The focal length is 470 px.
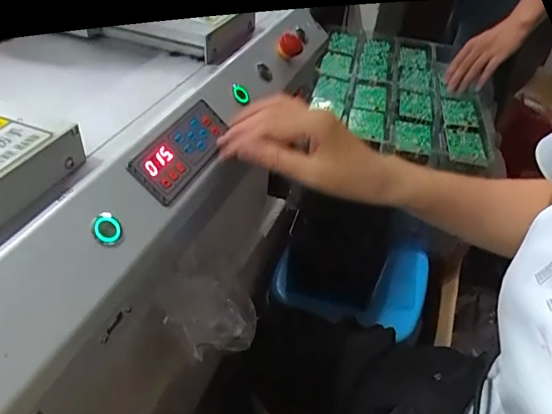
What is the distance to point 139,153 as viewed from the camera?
35.7 centimetres

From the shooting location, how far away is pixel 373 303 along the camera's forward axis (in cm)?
77.3

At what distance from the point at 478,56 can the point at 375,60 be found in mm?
202

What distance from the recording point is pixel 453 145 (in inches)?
30.55

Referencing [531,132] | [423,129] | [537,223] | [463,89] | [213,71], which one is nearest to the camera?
[537,223]

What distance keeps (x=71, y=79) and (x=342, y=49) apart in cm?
66.8

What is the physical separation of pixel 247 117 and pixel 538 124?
1.155 metres

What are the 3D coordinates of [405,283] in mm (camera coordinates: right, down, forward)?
(225, 132, 821)

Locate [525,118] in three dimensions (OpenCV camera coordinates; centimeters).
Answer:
(66.8, -23.7, 126.7)

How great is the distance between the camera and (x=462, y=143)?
0.782 metres

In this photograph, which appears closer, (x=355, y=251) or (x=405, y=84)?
(x=355, y=251)

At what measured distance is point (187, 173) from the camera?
0.380 m

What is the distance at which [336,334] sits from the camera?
0.763 meters

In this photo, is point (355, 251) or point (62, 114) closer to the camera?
point (62, 114)

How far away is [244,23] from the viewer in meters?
0.515

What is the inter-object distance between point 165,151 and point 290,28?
27.5 cm

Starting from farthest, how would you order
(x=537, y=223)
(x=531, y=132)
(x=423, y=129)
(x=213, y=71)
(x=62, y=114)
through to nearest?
(x=531, y=132)
(x=423, y=129)
(x=62, y=114)
(x=213, y=71)
(x=537, y=223)

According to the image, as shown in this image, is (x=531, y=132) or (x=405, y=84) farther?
(x=531, y=132)

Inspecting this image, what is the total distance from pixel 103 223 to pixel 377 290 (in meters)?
0.562

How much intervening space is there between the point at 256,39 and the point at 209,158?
0.193 meters

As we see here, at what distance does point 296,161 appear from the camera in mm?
379

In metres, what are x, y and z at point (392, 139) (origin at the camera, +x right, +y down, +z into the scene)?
(0.192, -0.111, 0.776)

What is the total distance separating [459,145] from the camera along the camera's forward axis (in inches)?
30.67
